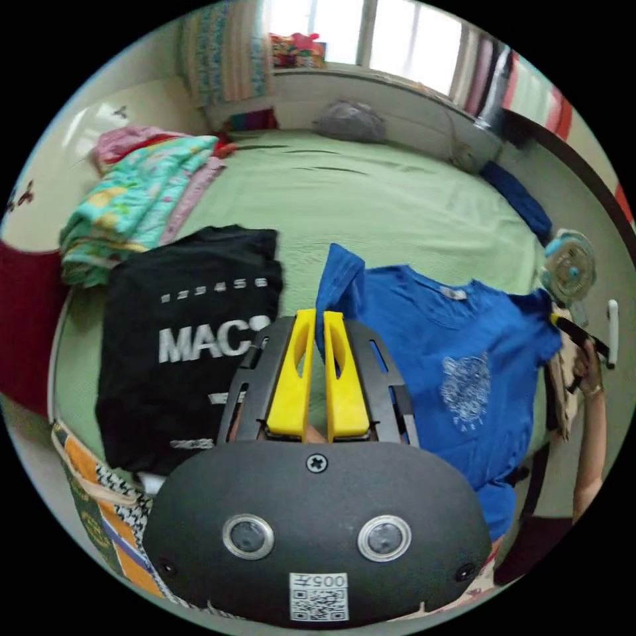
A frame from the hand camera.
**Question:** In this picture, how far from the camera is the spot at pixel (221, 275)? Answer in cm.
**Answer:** 23.0 cm

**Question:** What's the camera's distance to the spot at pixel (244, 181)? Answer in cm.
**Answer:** 49.5 cm

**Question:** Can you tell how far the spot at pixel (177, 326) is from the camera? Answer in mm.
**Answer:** 199 mm

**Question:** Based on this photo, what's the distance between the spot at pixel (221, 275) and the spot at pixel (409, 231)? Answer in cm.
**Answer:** 43.3 cm

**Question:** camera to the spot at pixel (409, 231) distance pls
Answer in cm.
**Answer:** 40.8 cm

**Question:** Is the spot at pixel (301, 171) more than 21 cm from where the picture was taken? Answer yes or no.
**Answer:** yes

